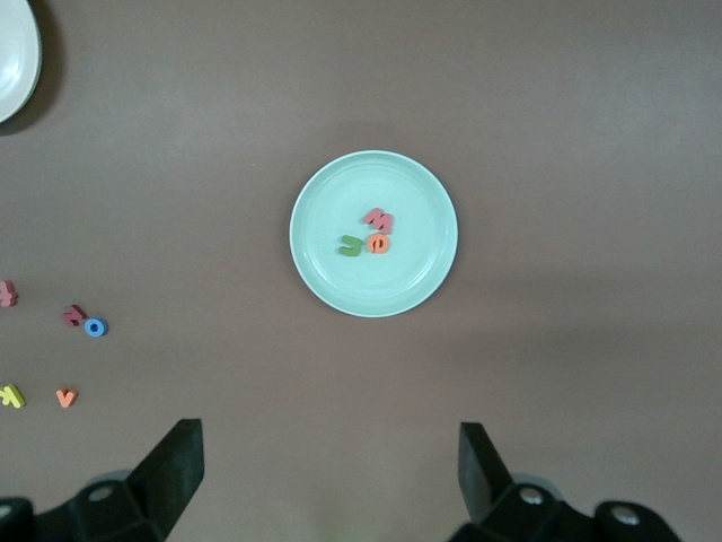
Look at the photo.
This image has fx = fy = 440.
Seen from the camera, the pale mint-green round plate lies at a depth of 0.550 m.
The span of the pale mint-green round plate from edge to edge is 0.199 m.
